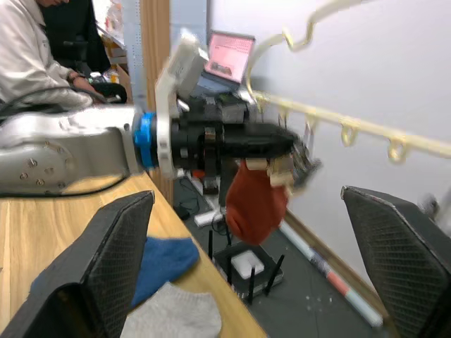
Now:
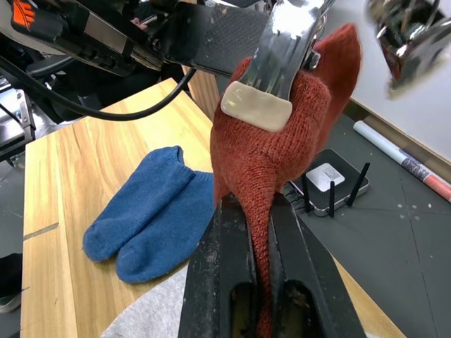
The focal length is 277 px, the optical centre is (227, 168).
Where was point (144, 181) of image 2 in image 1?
hidden
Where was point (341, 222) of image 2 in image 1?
[258, 309]
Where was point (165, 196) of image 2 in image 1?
hidden
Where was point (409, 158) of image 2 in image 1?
[315, 255]
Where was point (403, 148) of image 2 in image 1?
[312, 247]
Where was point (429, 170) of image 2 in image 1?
[330, 267]
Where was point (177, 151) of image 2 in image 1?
hidden
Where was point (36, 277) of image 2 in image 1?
out of view
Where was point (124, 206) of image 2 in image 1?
hidden
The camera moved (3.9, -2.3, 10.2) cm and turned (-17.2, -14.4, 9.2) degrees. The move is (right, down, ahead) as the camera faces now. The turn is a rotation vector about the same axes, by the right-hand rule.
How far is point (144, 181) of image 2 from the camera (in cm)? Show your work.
In image 1: hidden, so can't triangulate
Estimated depth ≈ 36.2 cm
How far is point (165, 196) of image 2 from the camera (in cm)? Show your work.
In image 1: hidden, so can't triangulate
Estimated depth ≈ 32.3 cm
